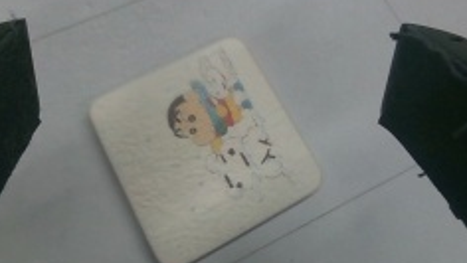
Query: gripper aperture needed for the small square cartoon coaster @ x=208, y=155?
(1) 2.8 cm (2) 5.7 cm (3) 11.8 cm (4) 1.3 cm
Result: 2
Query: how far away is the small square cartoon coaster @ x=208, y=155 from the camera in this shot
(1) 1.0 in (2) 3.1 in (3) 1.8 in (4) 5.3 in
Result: 4
